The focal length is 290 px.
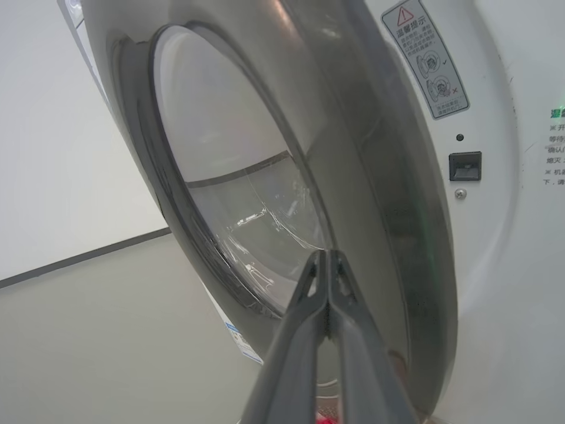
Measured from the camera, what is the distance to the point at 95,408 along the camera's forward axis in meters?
0.699

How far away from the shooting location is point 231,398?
610mm

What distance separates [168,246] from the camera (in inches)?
57.22

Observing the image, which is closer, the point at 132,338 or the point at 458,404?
the point at 458,404

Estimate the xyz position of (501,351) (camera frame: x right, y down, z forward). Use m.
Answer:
(0.182, 0.116, 0.215)

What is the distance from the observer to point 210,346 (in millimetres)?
770

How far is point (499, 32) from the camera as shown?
5.28 inches

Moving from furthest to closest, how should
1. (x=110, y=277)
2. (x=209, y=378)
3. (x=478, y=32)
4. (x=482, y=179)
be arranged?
(x=110, y=277) > (x=209, y=378) > (x=482, y=179) > (x=478, y=32)

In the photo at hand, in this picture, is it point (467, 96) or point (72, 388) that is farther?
point (72, 388)

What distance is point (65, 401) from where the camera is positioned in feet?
2.443

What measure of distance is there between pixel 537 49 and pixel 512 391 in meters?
0.273

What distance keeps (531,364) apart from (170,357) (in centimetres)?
80.1

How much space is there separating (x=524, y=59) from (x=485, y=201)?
93mm

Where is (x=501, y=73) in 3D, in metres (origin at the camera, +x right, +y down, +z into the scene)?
(0.120, -0.077, 0.142)

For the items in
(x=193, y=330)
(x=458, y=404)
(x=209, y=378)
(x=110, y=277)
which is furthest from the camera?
(x=110, y=277)

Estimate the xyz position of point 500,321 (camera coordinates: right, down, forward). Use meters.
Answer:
(0.171, 0.087, 0.205)

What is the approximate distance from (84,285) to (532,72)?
63.06 inches

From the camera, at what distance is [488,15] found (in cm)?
13.4

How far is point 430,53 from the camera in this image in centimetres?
17.0

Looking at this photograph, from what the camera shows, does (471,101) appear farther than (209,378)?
No

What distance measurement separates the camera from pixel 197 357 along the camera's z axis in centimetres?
75.2

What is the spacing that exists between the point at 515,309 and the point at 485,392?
0.115 meters

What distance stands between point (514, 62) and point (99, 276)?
159.2 centimetres
